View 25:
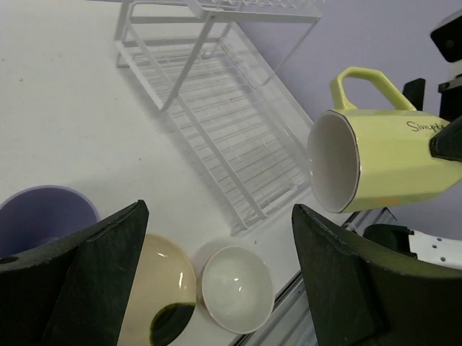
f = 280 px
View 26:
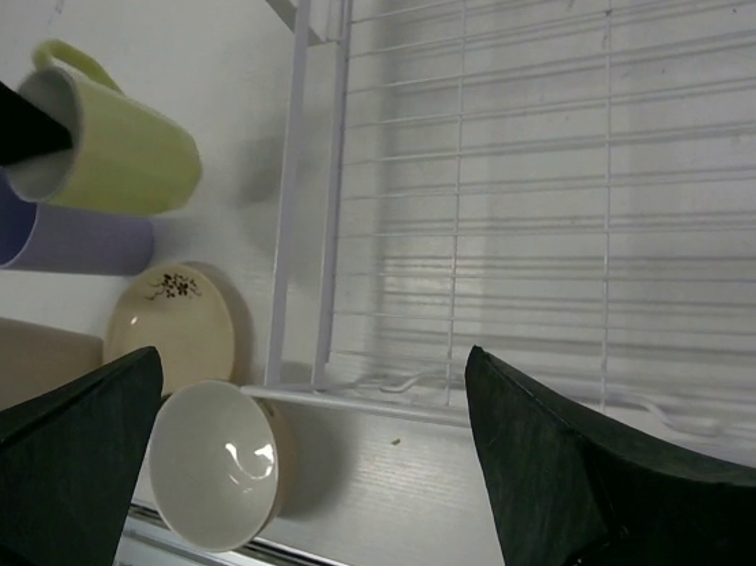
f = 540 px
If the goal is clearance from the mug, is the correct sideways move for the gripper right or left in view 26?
Right
